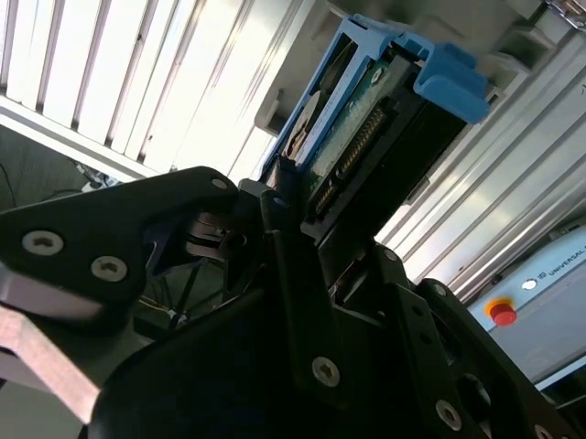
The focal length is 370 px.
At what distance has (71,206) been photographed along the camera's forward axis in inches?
3.05

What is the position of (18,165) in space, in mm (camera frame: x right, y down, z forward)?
(-1048, -200, 1380)

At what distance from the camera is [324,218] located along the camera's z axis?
4.82 inches

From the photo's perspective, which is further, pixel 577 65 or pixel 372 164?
pixel 577 65

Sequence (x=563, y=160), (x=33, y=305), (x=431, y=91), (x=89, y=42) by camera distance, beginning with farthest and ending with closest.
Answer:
1. (x=563, y=160)
2. (x=89, y=42)
3. (x=431, y=91)
4. (x=33, y=305)

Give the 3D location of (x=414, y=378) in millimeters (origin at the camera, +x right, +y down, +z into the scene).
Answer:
(25, 33, 73)

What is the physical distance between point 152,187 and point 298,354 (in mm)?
58

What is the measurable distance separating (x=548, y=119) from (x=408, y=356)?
1.378 feet

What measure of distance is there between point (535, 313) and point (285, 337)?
54.2 cm

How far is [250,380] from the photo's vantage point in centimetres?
6.6

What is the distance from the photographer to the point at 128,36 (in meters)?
0.364

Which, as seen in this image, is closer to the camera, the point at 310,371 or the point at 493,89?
the point at 310,371

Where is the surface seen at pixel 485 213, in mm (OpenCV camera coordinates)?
(243, -5, 451)

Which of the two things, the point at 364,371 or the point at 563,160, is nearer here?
the point at 364,371

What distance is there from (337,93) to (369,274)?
0.242 feet

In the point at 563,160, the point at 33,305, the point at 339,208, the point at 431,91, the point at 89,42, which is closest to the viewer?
the point at 33,305

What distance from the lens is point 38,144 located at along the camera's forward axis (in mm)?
1329

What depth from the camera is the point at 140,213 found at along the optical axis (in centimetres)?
8.5

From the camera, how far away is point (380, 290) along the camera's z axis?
10.8 cm

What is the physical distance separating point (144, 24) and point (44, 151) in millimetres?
1255

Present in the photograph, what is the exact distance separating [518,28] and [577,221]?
25.1 centimetres

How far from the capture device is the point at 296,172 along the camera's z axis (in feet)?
0.496

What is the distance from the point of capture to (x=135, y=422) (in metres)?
0.052
